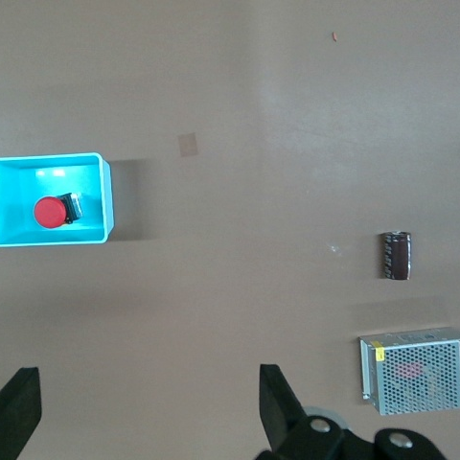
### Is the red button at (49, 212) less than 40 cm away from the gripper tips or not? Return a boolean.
true

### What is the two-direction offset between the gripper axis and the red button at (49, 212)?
left by 14.1 cm, then up by 6.4 cm

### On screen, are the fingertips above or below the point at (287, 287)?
below

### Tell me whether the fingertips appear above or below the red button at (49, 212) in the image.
below

